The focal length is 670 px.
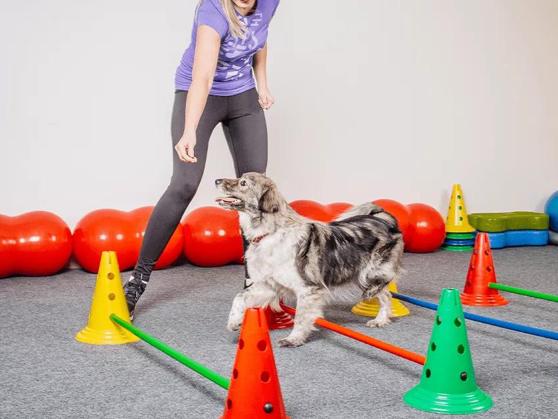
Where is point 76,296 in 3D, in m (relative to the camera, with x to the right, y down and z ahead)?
(-1.11, 0.48, 3.66)

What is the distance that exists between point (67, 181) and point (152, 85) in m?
0.90

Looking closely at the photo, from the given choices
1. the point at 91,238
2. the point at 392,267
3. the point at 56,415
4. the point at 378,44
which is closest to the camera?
the point at 56,415

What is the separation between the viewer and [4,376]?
2.27m

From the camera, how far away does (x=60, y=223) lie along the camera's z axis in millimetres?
4298

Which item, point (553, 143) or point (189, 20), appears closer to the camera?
point (189, 20)

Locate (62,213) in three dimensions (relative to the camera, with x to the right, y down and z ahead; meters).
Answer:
(-1.50, 0.03, 4.65)

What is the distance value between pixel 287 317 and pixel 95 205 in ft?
7.29

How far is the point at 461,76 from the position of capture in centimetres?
594

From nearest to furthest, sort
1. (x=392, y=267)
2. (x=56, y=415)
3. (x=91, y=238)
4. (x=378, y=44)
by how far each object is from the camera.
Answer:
(x=56, y=415) → (x=392, y=267) → (x=91, y=238) → (x=378, y=44)

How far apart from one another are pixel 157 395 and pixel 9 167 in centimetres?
292

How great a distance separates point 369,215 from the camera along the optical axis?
3.29m

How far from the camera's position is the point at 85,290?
3.85 metres

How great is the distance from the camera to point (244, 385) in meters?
1.71

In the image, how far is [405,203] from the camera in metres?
5.79

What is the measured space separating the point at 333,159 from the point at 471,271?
219 centimetres

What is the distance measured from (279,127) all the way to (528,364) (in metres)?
3.18

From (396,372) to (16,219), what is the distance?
287 cm

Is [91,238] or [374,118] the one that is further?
[374,118]

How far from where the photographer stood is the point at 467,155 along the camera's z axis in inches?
237

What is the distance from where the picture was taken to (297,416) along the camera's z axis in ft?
6.16

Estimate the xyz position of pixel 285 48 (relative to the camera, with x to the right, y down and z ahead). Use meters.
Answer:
(0.05, -1.24, 5.15)

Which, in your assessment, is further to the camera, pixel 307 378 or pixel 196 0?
pixel 196 0
